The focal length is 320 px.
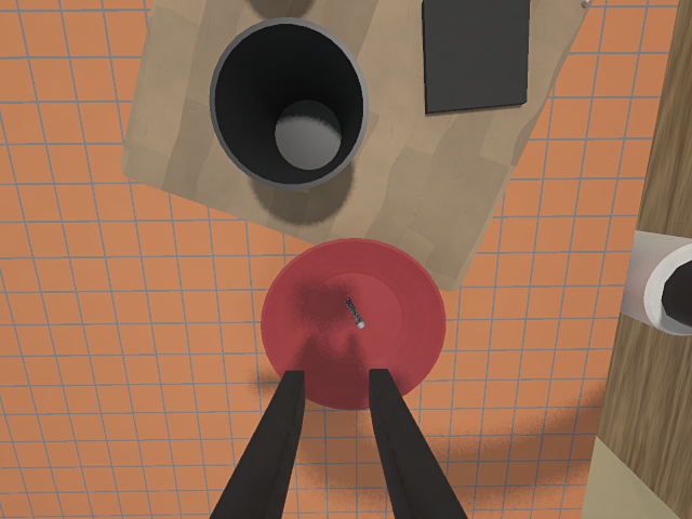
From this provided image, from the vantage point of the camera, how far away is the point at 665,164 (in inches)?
21.87

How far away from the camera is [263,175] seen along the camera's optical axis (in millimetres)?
192

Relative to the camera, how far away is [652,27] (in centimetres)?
26.1

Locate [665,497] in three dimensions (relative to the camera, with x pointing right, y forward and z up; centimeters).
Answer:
(56.0, 56.2, -41.8)

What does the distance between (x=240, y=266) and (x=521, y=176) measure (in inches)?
10.59

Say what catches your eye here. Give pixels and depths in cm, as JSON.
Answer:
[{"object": "plate", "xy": [329, 327], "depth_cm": 31.1}, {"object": "cup", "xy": [289, 103], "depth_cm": 26.3}, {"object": "tile", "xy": [475, 53], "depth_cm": 25.6}, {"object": "bolt", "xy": [357, 317], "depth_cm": 30.2}]

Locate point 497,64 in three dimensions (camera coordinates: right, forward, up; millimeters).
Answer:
(122, 258, 157)

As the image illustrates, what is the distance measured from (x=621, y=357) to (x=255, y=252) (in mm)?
758

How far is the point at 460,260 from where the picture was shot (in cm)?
30.2

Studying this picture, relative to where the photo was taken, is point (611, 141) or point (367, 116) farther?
point (611, 141)

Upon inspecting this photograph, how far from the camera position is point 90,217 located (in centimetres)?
29.1

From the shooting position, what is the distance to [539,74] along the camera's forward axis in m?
0.27

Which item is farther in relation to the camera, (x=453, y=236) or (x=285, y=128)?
(x=453, y=236)

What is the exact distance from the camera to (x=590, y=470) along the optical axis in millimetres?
1455

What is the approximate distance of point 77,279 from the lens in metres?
0.30

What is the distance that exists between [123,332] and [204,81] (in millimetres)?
247

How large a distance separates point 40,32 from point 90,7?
4.7 cm

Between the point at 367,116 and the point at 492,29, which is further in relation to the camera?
the point at 492,29
